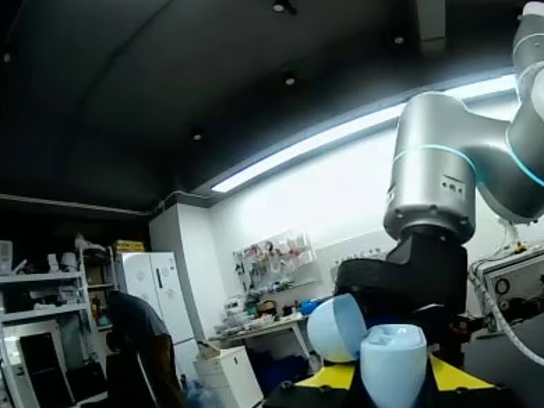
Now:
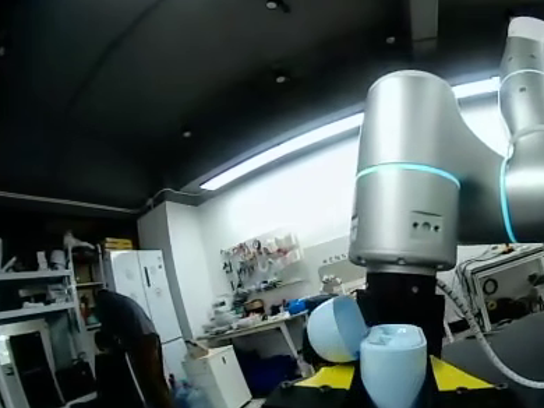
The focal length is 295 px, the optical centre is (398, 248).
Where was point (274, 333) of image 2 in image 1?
[286, 333]
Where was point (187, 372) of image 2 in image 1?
[198, 372]
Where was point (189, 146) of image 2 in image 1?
[199, 148]
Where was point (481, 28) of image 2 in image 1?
[488, 28]
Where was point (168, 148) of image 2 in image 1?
[178, 152]
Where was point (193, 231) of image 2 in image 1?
[205, 233]
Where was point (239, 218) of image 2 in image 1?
[250, 220]
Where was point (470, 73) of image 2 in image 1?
[479, 72]
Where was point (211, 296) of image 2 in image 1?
[223, 298]
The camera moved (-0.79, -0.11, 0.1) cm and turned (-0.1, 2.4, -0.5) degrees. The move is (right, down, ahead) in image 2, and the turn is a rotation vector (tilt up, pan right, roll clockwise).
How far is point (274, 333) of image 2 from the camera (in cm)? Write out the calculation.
Same point in image 1: (286, 333)
Lens distortion: too large to triangulate
Estimated depth ≈ 307.1 cm
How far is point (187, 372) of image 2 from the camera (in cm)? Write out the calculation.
Same point in image 1: (198, 372)
Lens distortion: too large to triangulate
Estimated depth ≈ 204.0 cm
